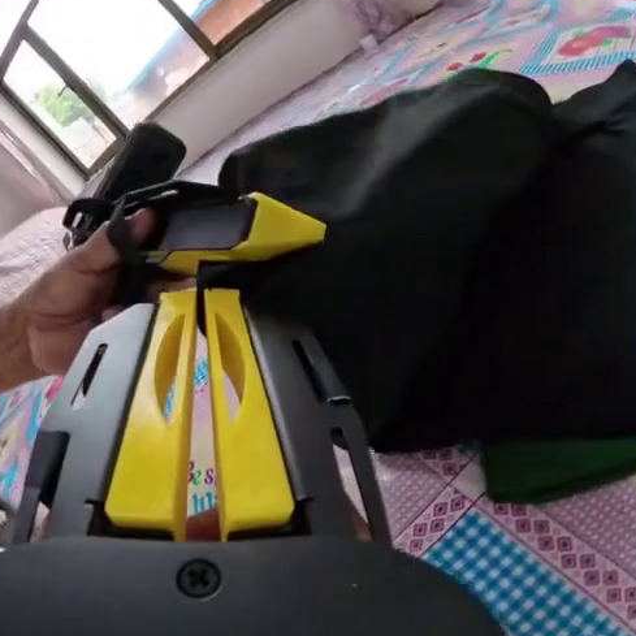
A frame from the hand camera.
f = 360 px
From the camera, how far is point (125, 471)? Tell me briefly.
Point (125, 471) sits 6 cm from the camera.
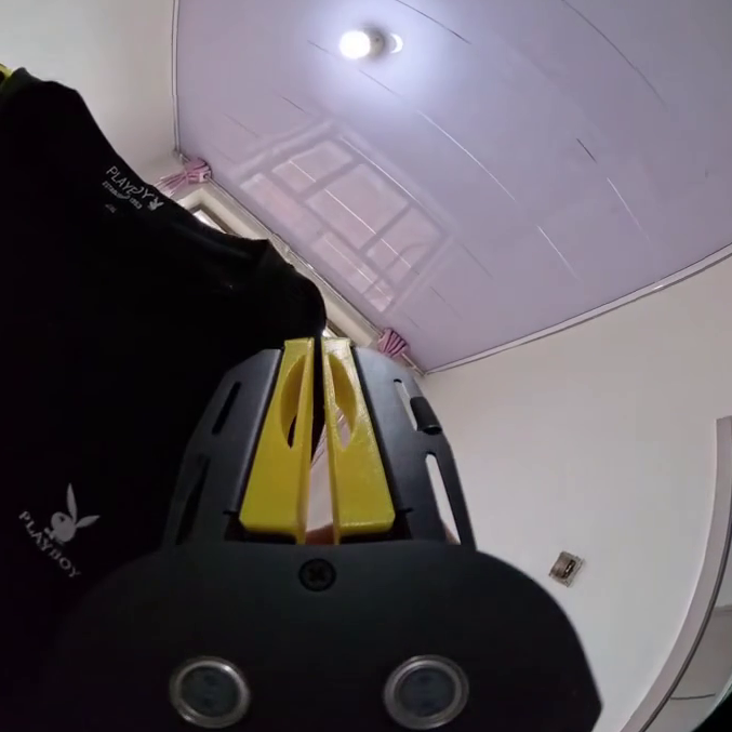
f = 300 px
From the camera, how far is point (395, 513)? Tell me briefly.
Point (395, 513) sits 7 cm from the camera.
